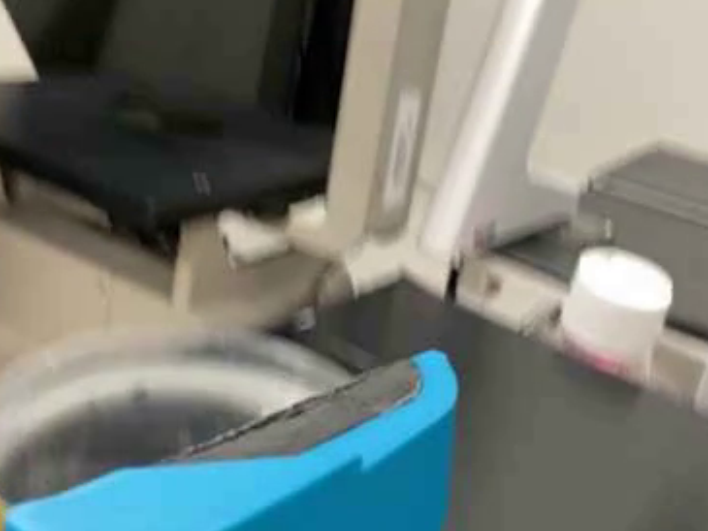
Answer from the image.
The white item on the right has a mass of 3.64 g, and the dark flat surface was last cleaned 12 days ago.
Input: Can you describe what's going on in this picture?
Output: This is a blurry close-up of what looks like a work area with beige and black equipment and a dark grey flat surface. A bright blue piece with a grey inner strip reaches in from the bottom, next to a round, shiny, translucent object. A white cylindrical item with a touch of pink near its base is on the right.
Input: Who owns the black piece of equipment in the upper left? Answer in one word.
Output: Unknown
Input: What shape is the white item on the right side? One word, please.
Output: Cylindrical
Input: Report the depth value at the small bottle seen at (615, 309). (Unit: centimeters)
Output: 33.9 centimetres.
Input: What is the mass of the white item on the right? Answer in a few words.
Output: 3.64 g
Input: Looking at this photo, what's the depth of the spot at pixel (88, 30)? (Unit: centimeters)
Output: 103.8 centimetres.
